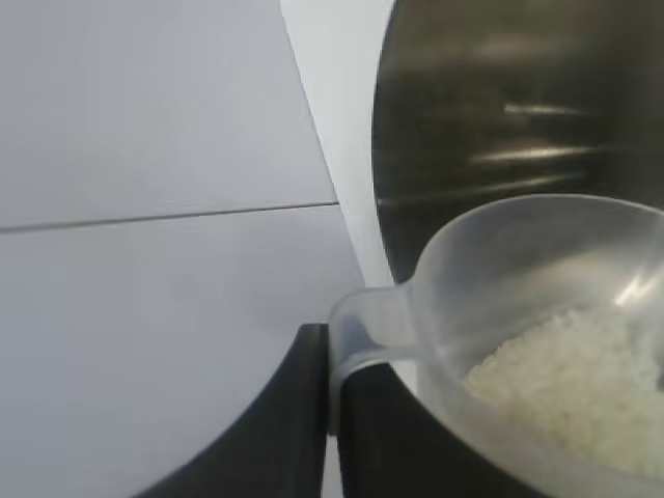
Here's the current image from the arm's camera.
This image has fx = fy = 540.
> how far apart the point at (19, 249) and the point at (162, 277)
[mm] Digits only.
95
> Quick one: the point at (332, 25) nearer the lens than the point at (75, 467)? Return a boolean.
false
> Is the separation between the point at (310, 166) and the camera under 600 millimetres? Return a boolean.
true
